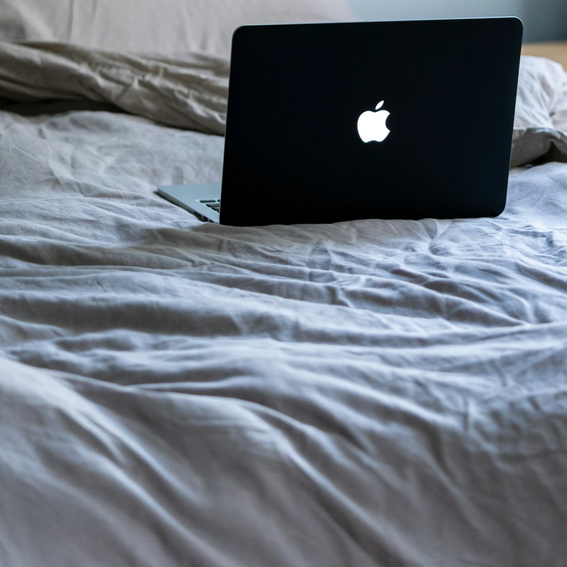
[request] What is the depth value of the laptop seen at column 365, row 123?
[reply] Approximately 5.9 ft
